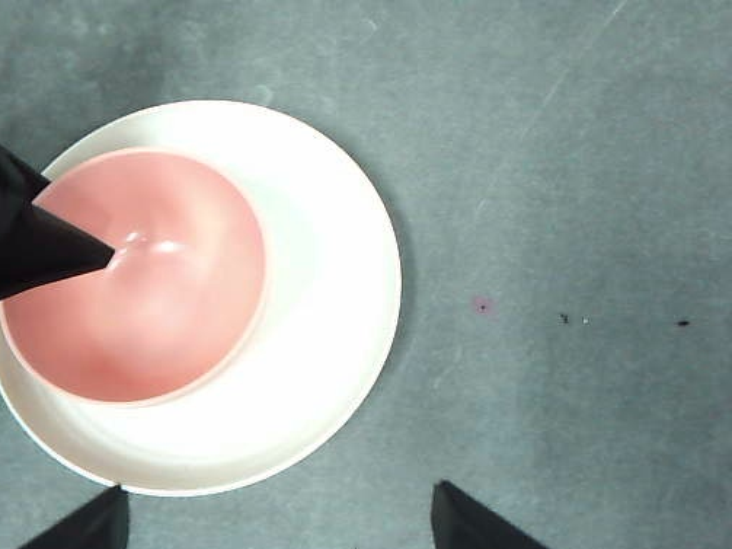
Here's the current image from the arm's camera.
**Follow the gripper's pointing line: does it get within 5 cm of the plate seen at (325,278)?**
yes

**In the direction the gripper is pointing, how far off is the salmon-pink bowl seen at (143,278)?**
I'd say 23.0 cm.

**What is the lateral distance, with direction, from the gripper tips to the salmon-pink bowl seen at (143,278)?**
7.1 cm to the left to line up with the salmon-pink bowl seen at (143,278).

